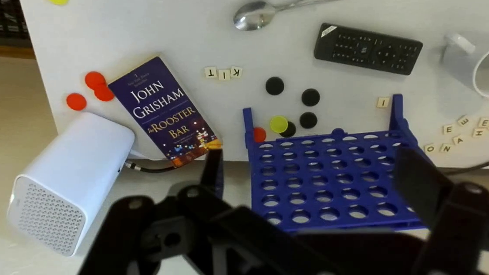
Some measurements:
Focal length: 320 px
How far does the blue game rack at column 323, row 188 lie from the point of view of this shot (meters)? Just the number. 0.430
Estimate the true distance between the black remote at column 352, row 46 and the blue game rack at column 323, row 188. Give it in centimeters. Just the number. 22.0
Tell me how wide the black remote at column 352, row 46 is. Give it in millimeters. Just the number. 53
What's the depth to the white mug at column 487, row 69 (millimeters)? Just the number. 502
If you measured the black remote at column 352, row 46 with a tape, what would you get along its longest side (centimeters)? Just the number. 16.2
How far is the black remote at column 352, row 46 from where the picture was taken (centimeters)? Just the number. 48.8
